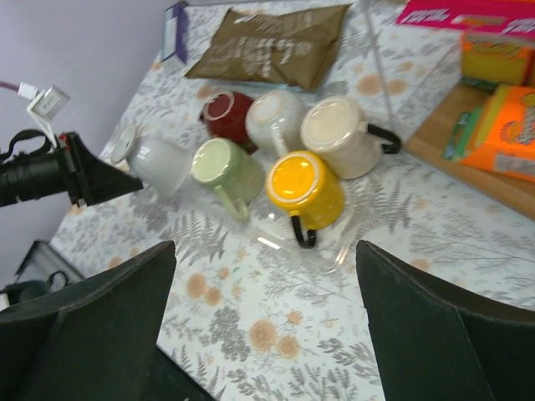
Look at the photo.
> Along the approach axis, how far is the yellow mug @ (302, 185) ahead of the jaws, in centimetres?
About 19.9 cm.
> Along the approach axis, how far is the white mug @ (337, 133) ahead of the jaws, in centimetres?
About 24.7 cm.
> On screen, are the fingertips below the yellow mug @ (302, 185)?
Yes.
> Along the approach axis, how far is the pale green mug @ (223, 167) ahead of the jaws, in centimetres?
About 26.6 cm.
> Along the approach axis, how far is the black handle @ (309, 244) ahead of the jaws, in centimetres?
About 16.4 cm.
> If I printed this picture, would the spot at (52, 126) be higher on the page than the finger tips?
Yes.
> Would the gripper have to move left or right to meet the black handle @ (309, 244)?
Right.
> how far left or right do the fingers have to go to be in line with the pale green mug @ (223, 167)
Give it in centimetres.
6.4 cm to the left.
